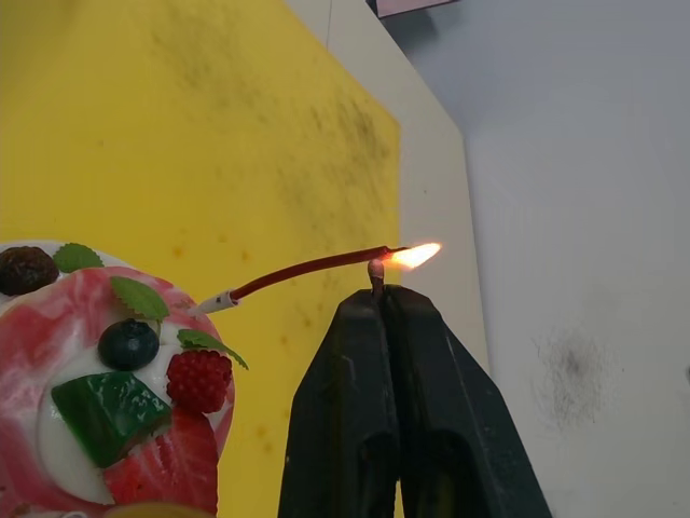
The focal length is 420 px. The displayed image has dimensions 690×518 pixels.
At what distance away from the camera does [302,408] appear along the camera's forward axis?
6.4cm

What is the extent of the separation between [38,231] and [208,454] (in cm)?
12.4

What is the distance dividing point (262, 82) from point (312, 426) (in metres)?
0.32

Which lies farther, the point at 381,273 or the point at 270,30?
the point at 270,30

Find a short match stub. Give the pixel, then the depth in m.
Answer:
(375, 274), 0.110 m

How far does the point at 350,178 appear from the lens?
398 mm

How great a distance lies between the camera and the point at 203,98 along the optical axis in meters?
0.27

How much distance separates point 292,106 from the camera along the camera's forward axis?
14.02 inches

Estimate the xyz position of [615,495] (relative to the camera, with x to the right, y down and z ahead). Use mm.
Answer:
(306, 270, 467)

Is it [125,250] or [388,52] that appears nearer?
[125,250]

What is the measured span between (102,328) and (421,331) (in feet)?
0.31

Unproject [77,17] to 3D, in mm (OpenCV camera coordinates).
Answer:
(-138, -123, 216)

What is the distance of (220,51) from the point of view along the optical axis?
0.30 m

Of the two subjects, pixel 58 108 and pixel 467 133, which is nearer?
pixel 58 108

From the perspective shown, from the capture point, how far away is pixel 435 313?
0.08 metres

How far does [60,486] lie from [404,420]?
0.295 ft

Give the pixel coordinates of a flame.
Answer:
[415,256]

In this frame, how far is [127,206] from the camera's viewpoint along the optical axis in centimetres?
21.0

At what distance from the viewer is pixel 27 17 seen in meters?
0.20
